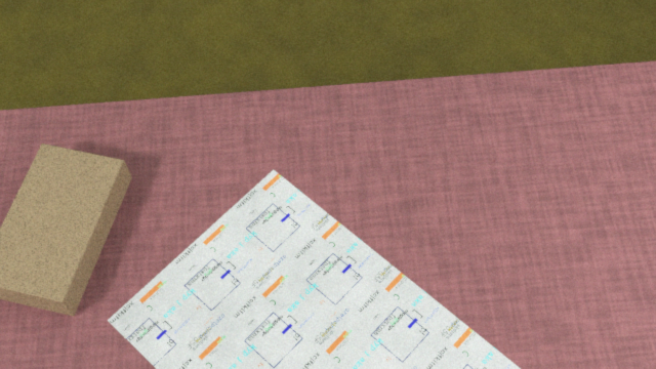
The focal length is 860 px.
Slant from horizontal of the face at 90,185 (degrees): 0
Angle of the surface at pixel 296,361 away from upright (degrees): 90
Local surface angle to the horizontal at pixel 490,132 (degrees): 0
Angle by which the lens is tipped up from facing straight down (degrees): 30
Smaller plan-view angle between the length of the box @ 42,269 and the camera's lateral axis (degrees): 76
